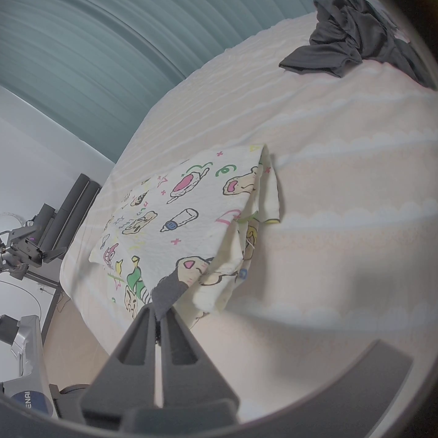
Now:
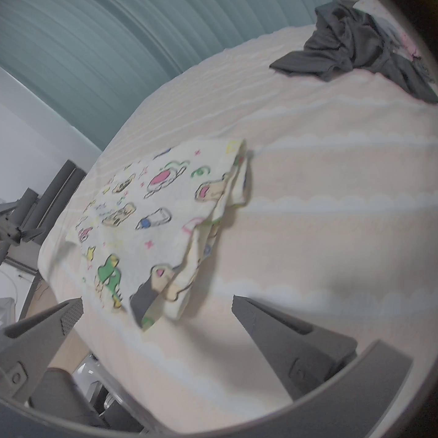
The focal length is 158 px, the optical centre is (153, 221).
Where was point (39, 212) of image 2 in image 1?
[57, 227]
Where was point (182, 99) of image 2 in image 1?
[192, 106]
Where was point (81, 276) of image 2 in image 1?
[110, 297]
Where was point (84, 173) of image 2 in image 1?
[98, 185]
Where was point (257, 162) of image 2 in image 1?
[286, 174]
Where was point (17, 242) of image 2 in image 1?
[38, 263]
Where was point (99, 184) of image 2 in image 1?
[116, 199]
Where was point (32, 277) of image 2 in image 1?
[53, 290]
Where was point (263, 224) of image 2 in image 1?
[300, 242]
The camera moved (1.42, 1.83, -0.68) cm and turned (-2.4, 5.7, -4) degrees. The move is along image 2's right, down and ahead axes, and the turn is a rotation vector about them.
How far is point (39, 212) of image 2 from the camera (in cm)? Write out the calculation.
Same point in image 1: (57, 227)
Lens distortion: too large to triangulate
Depth ≈ 171.3 cm
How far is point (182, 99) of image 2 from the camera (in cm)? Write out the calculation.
Same point in image 1: (192, 106)
Lens distortion: too large to triangulate
Depth ≈ 45.9 cm
